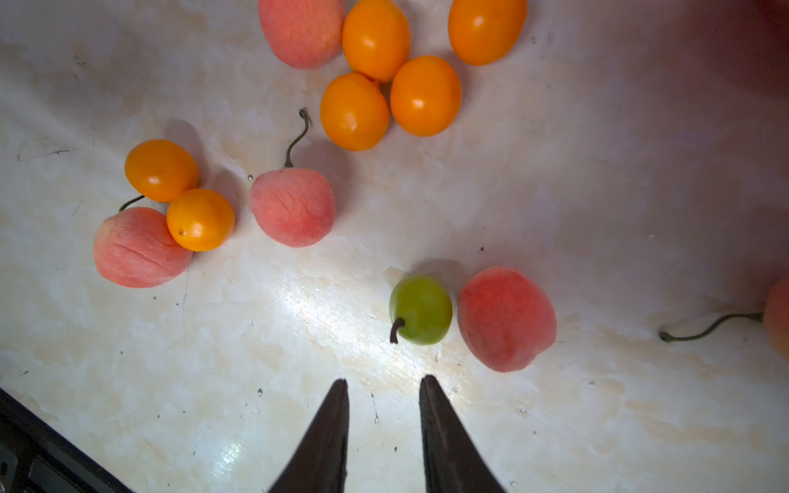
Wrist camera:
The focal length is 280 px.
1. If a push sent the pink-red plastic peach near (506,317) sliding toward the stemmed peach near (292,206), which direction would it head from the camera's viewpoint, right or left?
left
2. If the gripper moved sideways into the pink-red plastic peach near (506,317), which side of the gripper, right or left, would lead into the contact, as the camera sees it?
right
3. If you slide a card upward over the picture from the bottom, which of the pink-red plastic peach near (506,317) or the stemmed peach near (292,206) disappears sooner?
the pink-red plastic peach
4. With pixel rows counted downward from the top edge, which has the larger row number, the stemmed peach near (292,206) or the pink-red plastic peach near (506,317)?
the pink-red plastic peach
